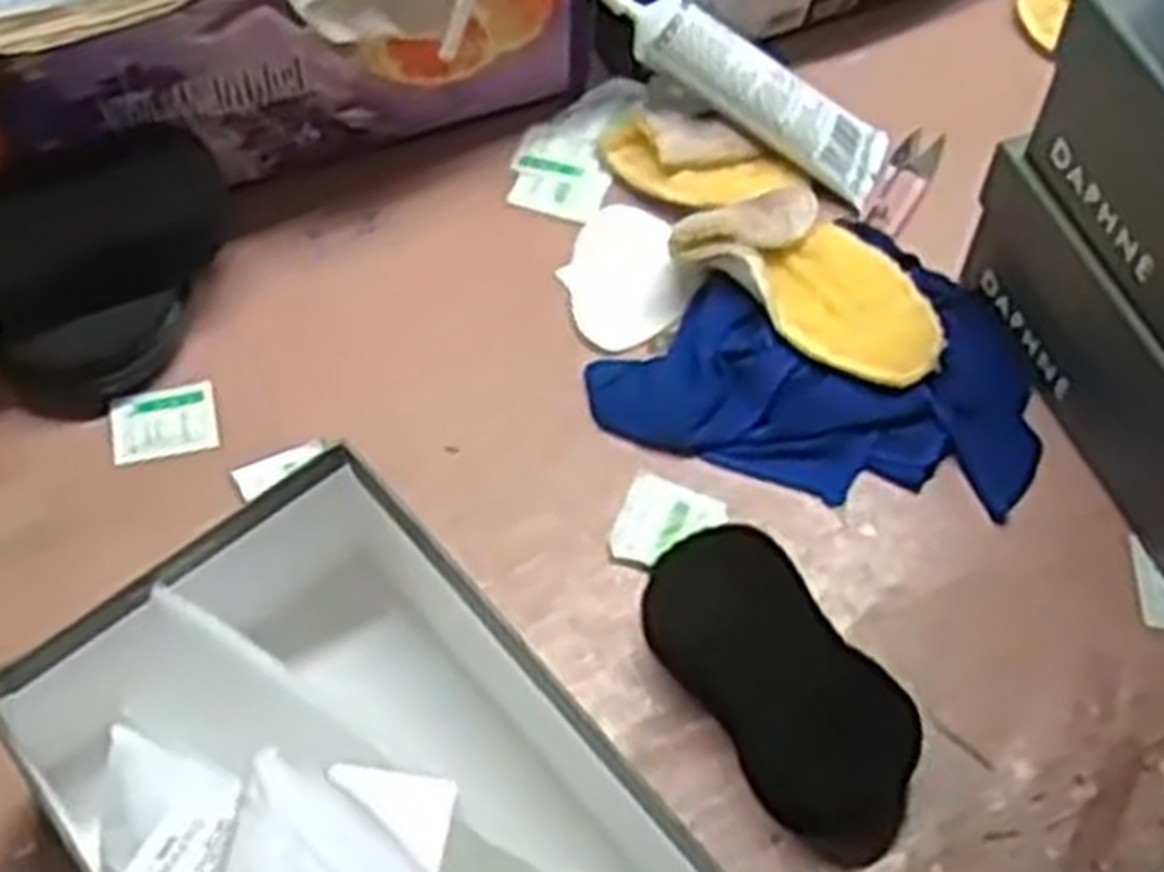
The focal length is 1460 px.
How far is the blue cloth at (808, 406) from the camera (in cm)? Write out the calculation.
Endpoints: (586, 366), (1019, 502)
Physical span: about 21.2 cm
Apparent span = sqrt((1019 - 586)^2 + (502 - 366)^2) = 454 px
Distance from the camera = focal length * physical span / apparent span = 1460 * 21.2 / 454 = 68.2 cm
